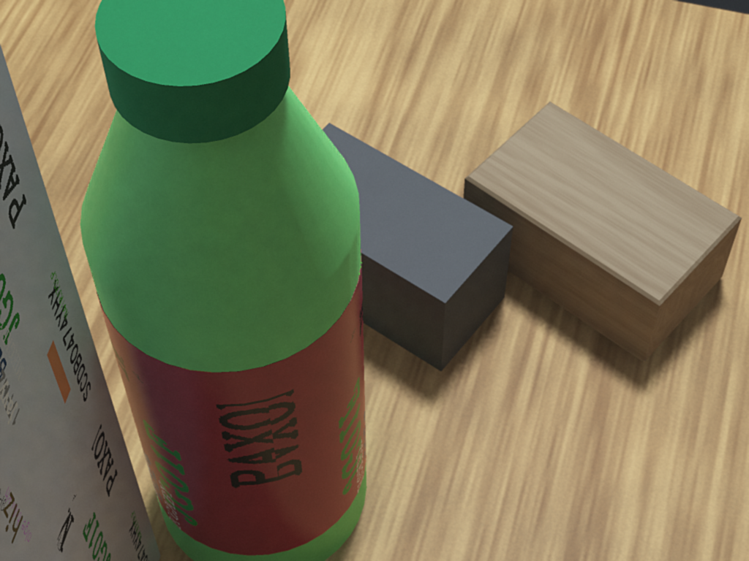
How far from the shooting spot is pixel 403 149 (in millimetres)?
411

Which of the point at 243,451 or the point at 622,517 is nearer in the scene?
the point at 243,451

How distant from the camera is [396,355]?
1.207 ft

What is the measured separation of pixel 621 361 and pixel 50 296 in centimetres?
18.2

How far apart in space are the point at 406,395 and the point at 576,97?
0.390 feet

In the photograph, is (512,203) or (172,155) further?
(512,203)

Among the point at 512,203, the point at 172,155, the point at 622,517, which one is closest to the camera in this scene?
the point at 172,155

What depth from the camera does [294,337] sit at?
0.827 feet

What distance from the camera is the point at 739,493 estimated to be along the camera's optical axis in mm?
343

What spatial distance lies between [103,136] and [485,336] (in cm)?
13.3

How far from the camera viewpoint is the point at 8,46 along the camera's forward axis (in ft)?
1.43

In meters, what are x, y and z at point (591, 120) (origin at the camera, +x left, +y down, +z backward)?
(-0.065, -0.048, -0.417)

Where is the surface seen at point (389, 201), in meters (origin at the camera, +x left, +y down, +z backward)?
(-0.004, -0.021, -0.358)

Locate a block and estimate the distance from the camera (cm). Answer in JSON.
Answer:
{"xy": [603, 229], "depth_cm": 35.7}

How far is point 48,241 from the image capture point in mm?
226

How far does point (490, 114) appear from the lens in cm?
41.9

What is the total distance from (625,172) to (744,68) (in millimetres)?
86

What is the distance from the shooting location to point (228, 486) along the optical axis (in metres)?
0.29
